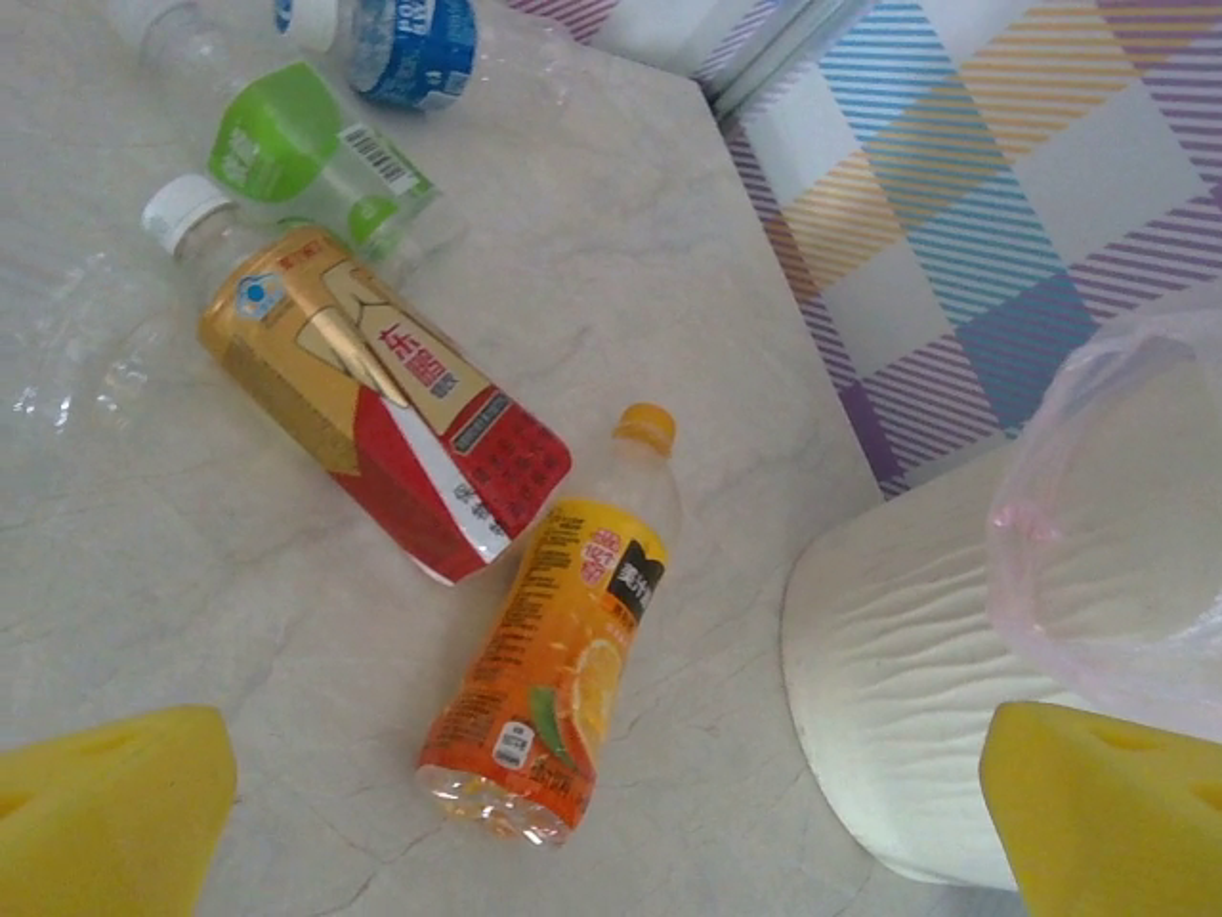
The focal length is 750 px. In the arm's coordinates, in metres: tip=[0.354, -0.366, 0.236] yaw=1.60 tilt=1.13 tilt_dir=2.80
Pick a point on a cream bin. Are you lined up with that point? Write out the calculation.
Cream bin: pixel (917, 669)
Going straight down, the gripper lands at: (197, 852)
Offset right in the image ≈ 0.278 m
Offset up in the image ≈ 0.082 m
Image right, in the arm's axes = (cos(yaw), sin(yaw)) = (cos(1.60), sin(1.60)) = (-0.029, 1.000)
Image up, in the arm's axes = (-sin(yaw), cos(yaw)) = (-1.000, -0.029)
Move = offset right · image right + offset up · image up = 0.278 · (-0.029, 1.000) + 0.082 · (-1.000, -0.029) = (-0.090, 0.276) m
New position = tip + move = (0.354, -0.366) + (-0.090, 0.276) = (0.264, -0.090) m
Length of the move = √((-0.090)² + 0.276²) = 0.290 m
Lined up (within 0.02 m)? 0.290 ≥ 0.02, so no
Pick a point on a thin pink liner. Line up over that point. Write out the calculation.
Thin pink liner: pixel (1127, 535)
Going straight down, the gripper lands at: (197, 852)
Offset right in the image ≈ 0.262 m
Offset up in the image ≈ 0.105 m
Image right, in the arm's axes = (cos(yaw), sin(yaw)) = (cos(1.60), sin(1.60)) = (-0.029, 1.000)
Image up, in the arm's axes = (-sin(yaw), cos(yaw)) = (-1.000, -0.029)
Move = offset right · image right + offset up · image up = 0.262 · (-0.029, 1.000) + 0.105 · (-1.000, -0.029) = (-0.113, 0.259) m
New position = tip + move = (0.354, -0.366) + (-0.113, 0.259) = (0.241, -0.107) m
Length of the move = √((-0.113)² + 0.259²) = 0.283 m
Already lined up (within 0.02 m)? 0.283 ≥ 0.02, so no
